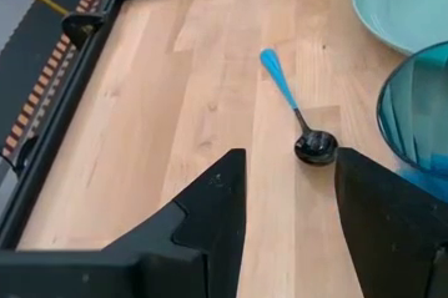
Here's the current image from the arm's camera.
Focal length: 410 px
Question: How far does the spoon at (317, 147) lie from the point of view of this shot (cm)? Tell me briefly.
Answer: About 38.5 cm from the camera.

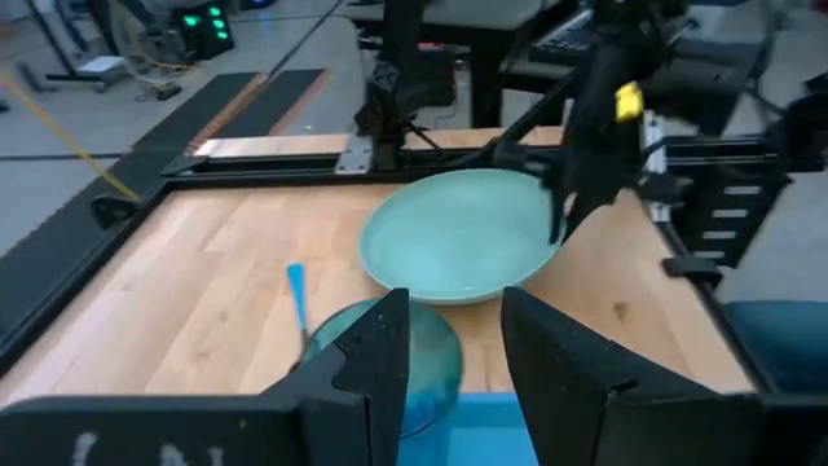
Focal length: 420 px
Question: How far does the plate at (461, 240) lie from the point of view of this shot (cm)? Tell me briefly.
Answer: About 53.9 cm from the camera.

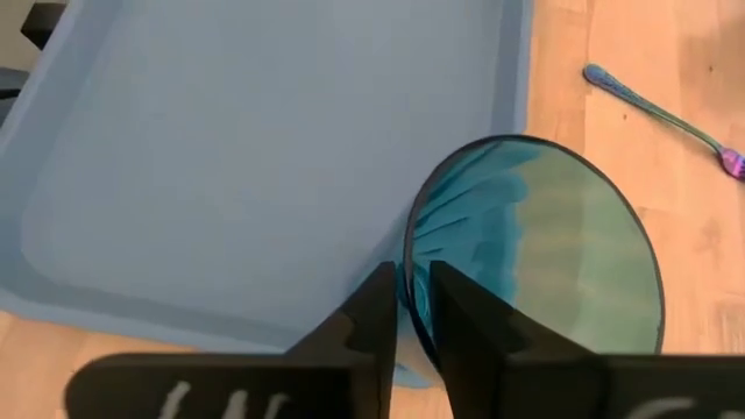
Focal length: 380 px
Question: How far does the fork at (658, 111) lie from the point of view of this shot (cm)? Tell me briefly.
Answer: About 32.3 cm from the camera.

